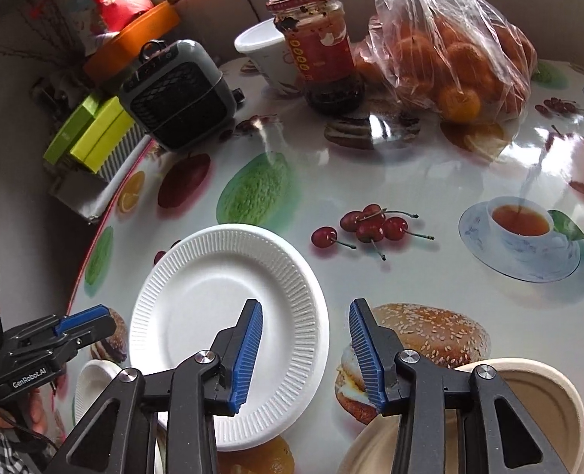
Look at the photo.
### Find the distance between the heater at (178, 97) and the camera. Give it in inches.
Approximately 10.0 in

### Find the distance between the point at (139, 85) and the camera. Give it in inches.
Approximately 8.7 in

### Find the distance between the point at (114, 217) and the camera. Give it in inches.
Approximately 13.2 in

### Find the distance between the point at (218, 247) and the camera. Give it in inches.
Approximately 8.4 in

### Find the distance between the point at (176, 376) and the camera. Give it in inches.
Approximately 2.6 in

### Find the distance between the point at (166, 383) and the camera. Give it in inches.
Approximately 2.7 in

